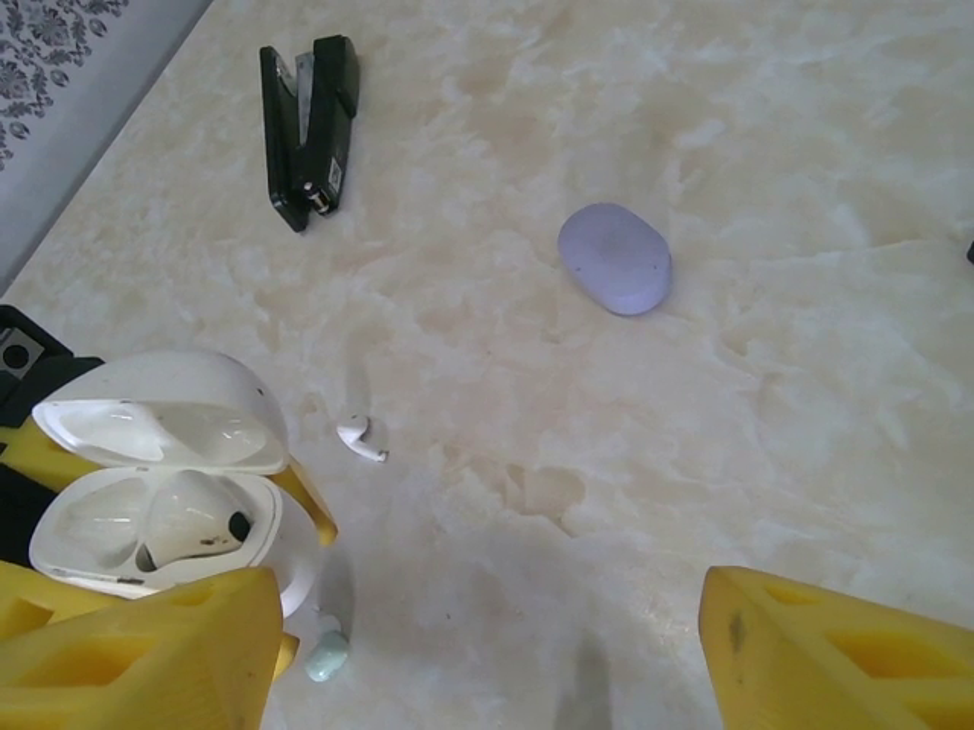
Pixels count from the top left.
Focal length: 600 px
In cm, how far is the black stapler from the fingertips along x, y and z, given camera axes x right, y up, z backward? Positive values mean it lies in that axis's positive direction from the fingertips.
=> -12.1, 21.2, -30.9
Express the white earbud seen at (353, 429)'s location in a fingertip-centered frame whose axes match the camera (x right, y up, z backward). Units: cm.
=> -7.1, 0.5, -22.3
